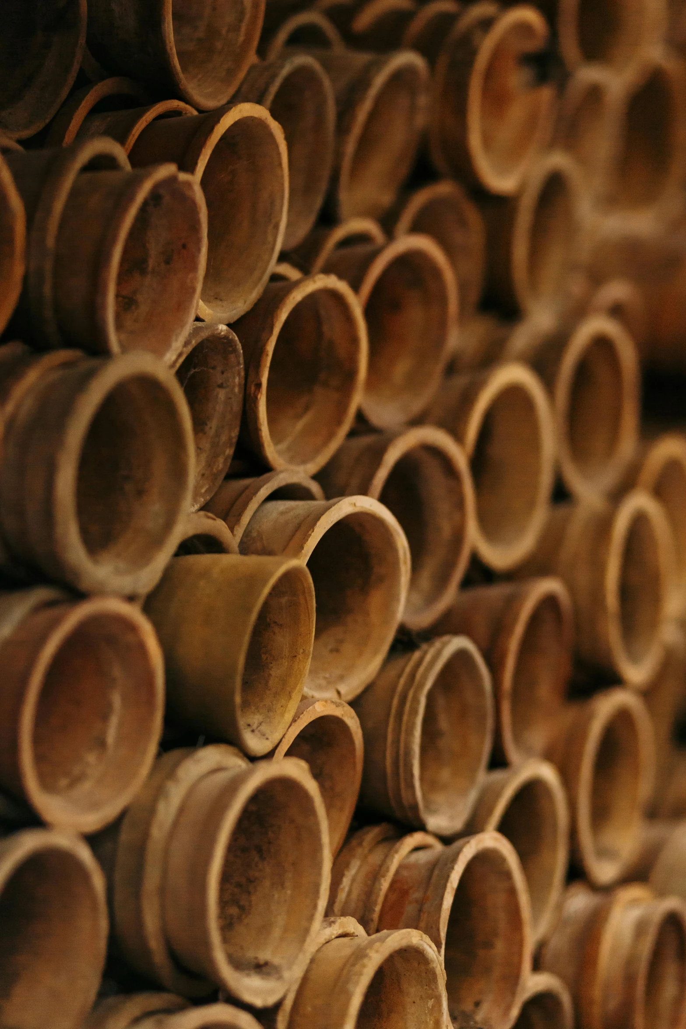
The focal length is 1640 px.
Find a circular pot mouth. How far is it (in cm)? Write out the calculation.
Location: (125, 475)
Endpoints: (113, 591), (140, 352)
Span in pixels = sqrt((140 - 113)^2 + (591 - 352)^2) = 241 px
Physical span ≈ 10.0 cm
Depth = focal length * physical span / span in pixels = 1640 * 10.0 / 241 = 68.0 cm
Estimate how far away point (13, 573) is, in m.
0.659
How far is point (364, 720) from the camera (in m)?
0.826
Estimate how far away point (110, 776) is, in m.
0.665
